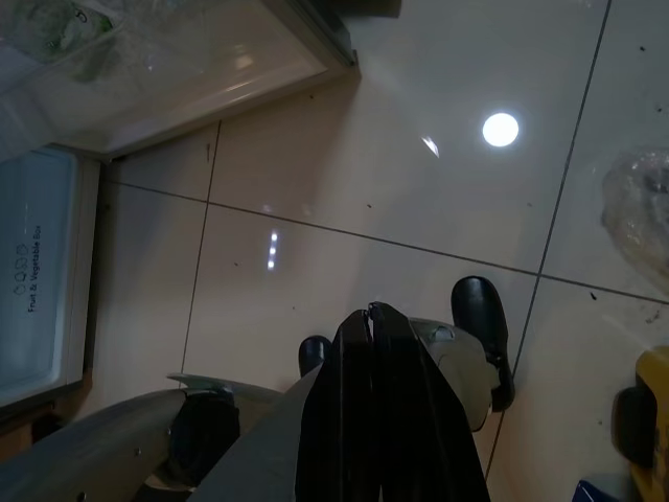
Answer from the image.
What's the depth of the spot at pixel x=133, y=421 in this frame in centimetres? I'd estimate 32.9cm.
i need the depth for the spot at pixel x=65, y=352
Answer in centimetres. I'd say 88.5cm.
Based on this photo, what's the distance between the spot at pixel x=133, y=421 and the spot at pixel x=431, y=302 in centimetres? Approximately 45.6cm.
